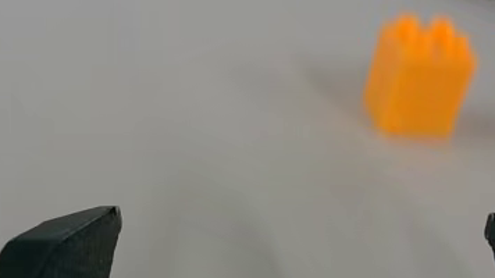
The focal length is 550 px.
> How much jaw opening does the orange-yellow cube require?
4.6 centimetres.
> Depth estimate for the orange-yellow cube, please.
22.6 centimetres.
